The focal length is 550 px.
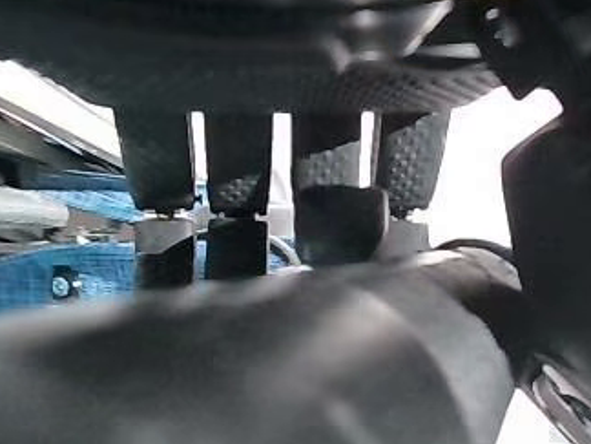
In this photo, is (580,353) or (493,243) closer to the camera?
(580,353)

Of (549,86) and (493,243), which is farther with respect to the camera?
(493,243)

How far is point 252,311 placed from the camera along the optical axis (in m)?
0.070

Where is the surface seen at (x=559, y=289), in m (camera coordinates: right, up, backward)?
(0.037, -0.009, -0.076)

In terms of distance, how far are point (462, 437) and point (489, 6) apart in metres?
0.055

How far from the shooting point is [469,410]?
0.235ft

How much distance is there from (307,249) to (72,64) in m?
0.072

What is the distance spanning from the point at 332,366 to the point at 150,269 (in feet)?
0.250

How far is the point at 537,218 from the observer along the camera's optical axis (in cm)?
7.6

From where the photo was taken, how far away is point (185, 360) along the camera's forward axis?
0.202ft

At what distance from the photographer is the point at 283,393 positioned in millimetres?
62

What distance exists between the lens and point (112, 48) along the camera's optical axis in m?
0.067

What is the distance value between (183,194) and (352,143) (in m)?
0.040

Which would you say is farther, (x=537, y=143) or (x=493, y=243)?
(x=493, y=243)

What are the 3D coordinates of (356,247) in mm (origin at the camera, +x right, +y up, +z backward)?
(14, -6, -125)

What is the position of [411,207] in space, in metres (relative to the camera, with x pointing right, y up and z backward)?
(0.028, 0.003, -0.137)

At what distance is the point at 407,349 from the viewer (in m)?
0.069

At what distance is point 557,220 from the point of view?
0.240 feet

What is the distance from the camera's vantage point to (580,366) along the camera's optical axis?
0.076 meters
